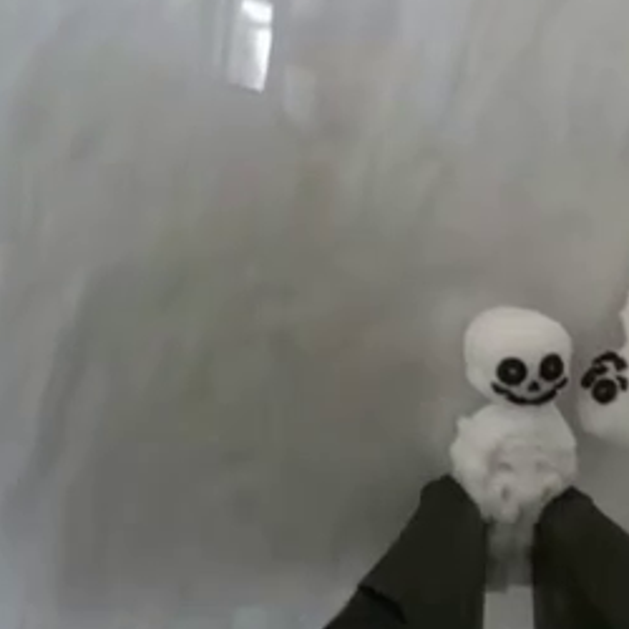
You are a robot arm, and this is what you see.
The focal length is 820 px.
which way must the skull near (517, 343) travel sideways to end up centred in the photo?
left
Hey, can you tell me if the skull near (517, 343) is wider than 3 centimetres? (yes/no)
no
